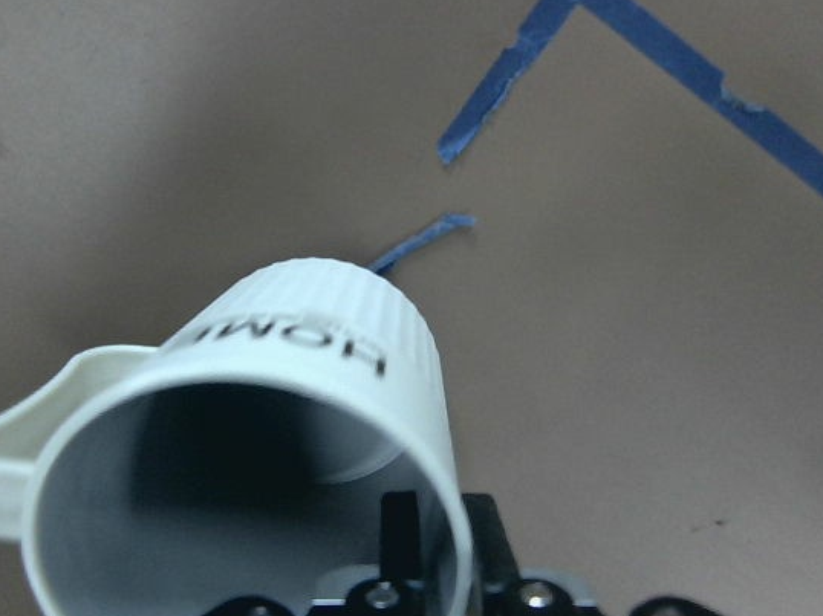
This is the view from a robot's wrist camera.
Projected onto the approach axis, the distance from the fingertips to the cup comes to 0.038 m.
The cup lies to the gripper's left.
